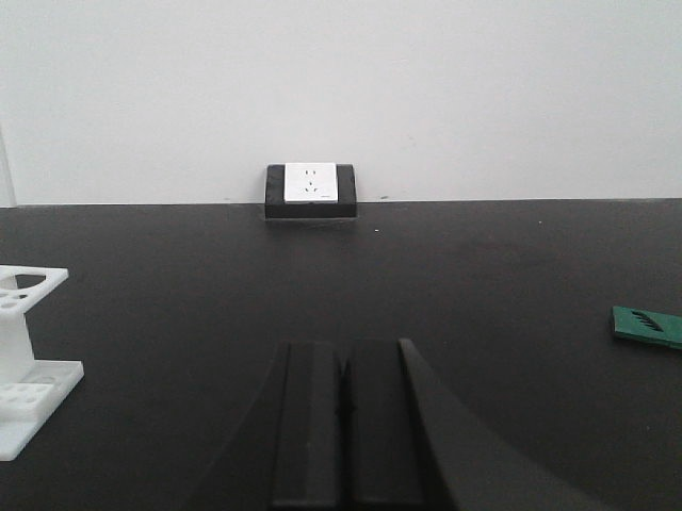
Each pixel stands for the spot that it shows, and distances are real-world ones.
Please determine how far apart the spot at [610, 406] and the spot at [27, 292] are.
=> Between the spot at [610, 406] and the spot at [27, 292], the distance is 42.5 cm.
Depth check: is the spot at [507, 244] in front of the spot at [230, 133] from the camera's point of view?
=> yes
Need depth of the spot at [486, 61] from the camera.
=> The spot at [486, 61] is at a depth of 85.5 cm.
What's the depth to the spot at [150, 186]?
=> The spot at [150, 186] lies at roughly 90.3 cm from the camera.
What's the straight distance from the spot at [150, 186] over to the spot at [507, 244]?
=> The 3D distance between the spot at [150, 186] and the spot at [507, 244] comes to 59.1 cm.
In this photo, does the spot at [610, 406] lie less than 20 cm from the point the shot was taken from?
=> no
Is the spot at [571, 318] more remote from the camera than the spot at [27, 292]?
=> yes
